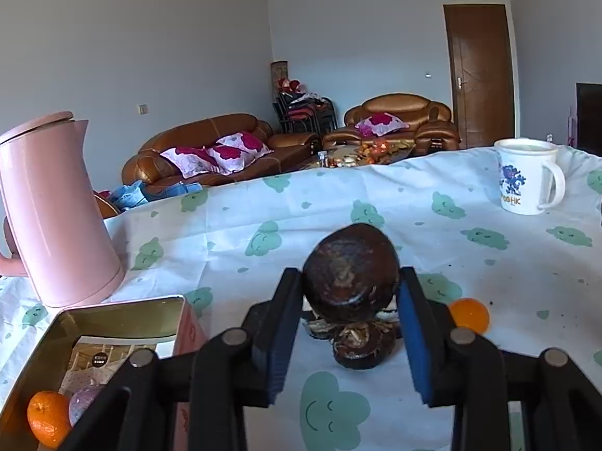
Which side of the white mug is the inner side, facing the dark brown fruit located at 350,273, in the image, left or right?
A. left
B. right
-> A
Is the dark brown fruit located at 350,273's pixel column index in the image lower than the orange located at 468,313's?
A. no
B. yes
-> B
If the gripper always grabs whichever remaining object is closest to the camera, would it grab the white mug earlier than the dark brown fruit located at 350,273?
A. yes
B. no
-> B
